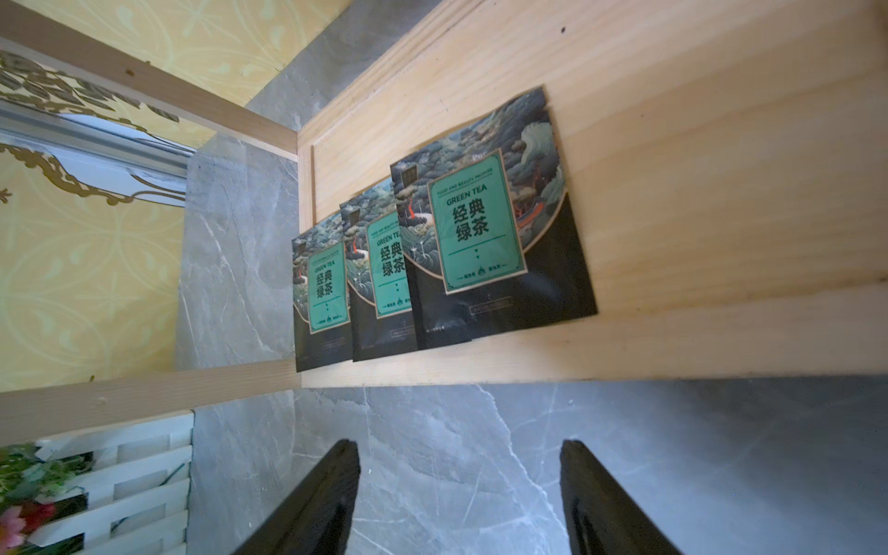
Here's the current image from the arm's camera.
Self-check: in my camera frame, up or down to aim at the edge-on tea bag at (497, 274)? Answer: Move up in the image.
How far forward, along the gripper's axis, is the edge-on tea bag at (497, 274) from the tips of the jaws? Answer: 5.5 cm forward.
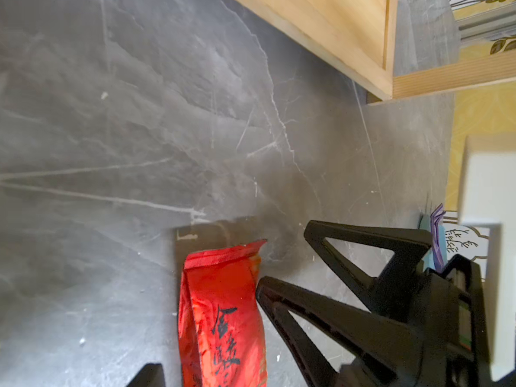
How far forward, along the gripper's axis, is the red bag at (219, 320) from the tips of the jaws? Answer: 4.8 cm forward.
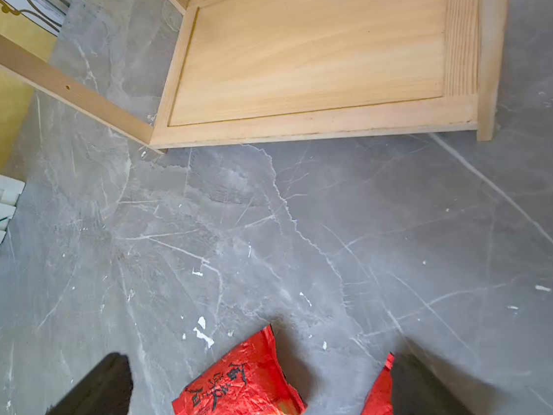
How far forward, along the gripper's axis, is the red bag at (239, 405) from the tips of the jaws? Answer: 7.4 cm forward.
